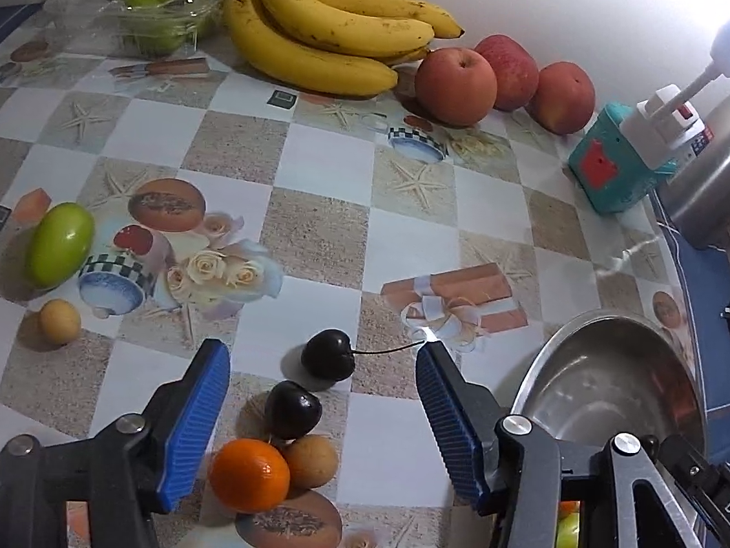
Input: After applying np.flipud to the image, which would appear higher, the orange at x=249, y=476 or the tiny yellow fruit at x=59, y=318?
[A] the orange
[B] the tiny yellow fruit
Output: [A]
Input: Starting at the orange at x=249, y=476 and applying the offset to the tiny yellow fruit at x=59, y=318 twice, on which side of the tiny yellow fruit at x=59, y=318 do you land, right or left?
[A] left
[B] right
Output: [A]
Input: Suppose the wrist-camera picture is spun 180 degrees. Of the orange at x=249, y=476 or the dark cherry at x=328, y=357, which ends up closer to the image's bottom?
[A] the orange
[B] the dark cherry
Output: [B]
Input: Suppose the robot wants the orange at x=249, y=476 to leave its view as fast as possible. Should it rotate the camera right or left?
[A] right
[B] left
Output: [A]
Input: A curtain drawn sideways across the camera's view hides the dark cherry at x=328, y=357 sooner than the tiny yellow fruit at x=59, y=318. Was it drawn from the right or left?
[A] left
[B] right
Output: [B]
